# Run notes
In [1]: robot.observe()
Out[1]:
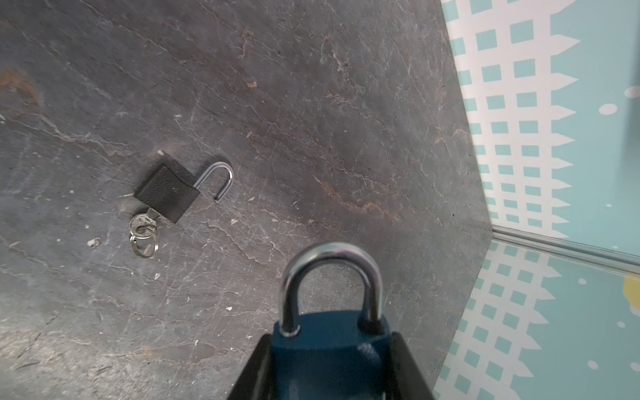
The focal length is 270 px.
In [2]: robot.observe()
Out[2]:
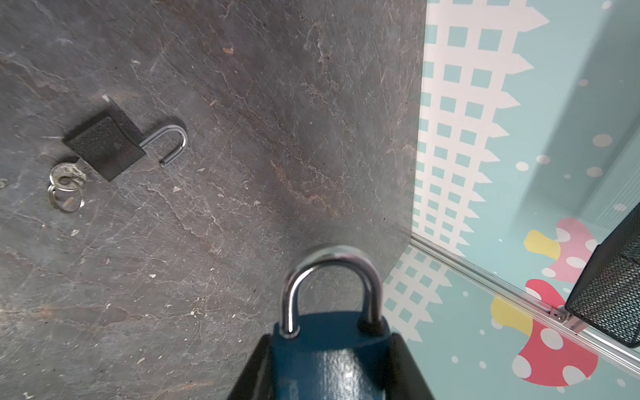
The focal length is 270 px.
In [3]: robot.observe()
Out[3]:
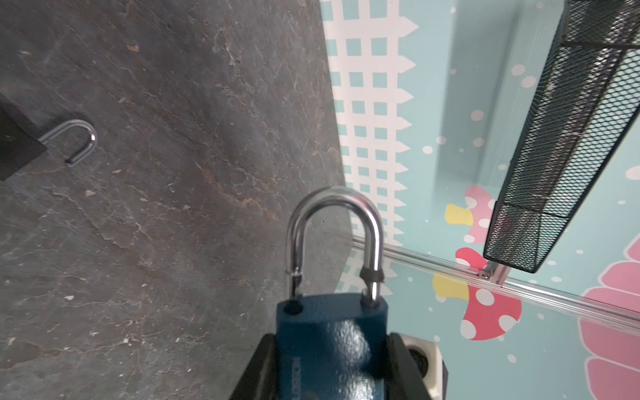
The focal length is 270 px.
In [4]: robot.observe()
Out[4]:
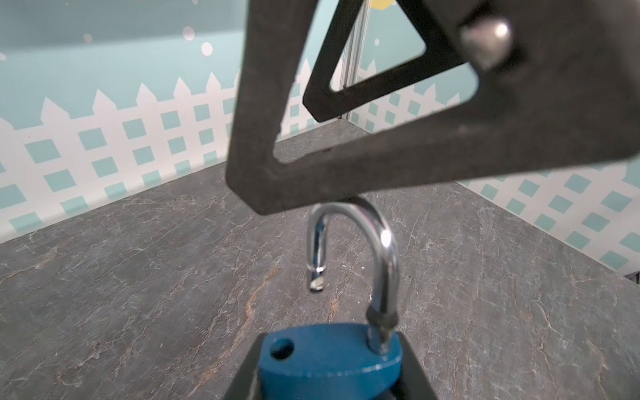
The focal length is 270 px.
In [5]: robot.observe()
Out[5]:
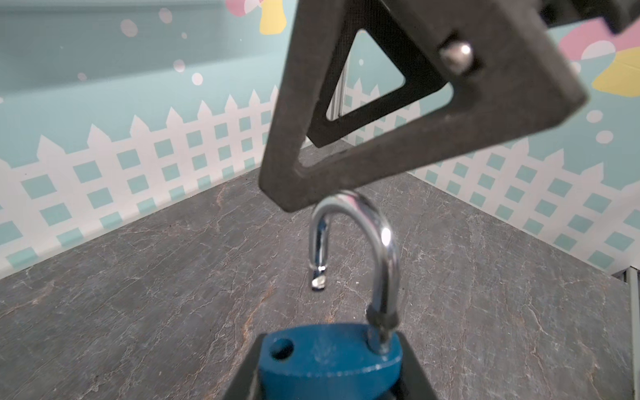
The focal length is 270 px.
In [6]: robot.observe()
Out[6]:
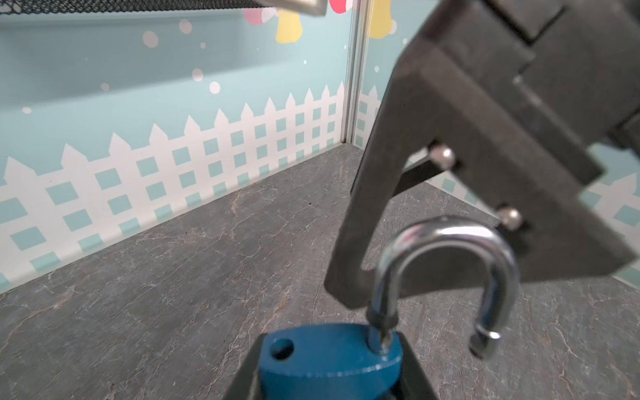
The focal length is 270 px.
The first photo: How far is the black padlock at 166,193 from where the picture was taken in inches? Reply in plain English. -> The depth is 7.6 inches.
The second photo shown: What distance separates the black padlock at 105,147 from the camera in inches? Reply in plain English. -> 6.7 inches from the camera.
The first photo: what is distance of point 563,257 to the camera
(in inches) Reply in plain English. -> Approximately 27.1 inches.
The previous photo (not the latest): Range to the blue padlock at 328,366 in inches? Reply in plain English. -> Roughly 2.7 inches from the viewpoint.
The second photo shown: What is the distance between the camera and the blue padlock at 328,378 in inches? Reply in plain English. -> That's 3.2 inches.
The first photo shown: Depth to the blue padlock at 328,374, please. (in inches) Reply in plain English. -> Around 3.2 inches.
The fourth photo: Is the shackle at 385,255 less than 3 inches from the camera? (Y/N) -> Y
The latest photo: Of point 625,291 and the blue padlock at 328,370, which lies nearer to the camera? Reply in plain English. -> The blue padlock at 328,370 is in front.
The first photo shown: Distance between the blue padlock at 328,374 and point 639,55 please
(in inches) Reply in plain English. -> roughly 22.2 inches
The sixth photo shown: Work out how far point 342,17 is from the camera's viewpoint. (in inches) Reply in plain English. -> About 26.2 inches from the camera.
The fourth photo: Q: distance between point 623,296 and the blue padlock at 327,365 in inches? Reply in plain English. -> Best guess: 24.5 inches.
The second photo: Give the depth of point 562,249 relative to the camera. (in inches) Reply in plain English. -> It's 22.7 inches away.
